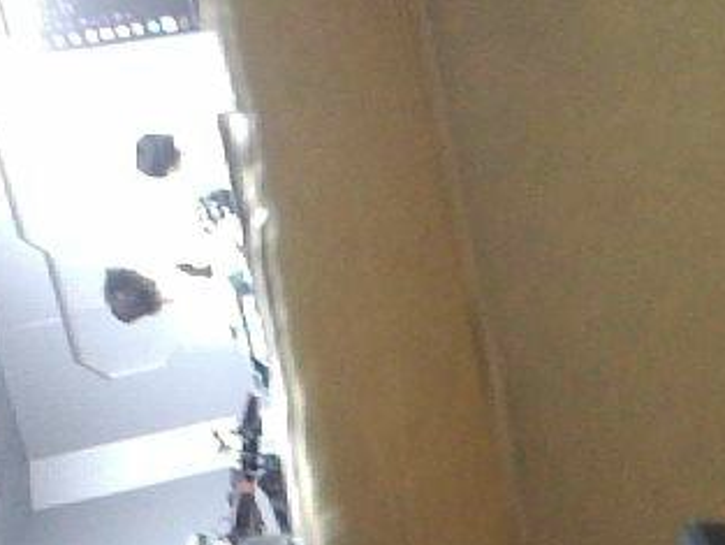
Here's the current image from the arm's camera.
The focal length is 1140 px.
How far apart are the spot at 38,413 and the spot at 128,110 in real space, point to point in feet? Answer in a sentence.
It comes to 4.2ft.
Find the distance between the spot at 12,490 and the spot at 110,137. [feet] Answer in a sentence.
The distance is about 4.8ft.
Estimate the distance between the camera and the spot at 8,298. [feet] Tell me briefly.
14.6ft.
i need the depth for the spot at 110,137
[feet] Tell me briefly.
13.7ft, roughly.
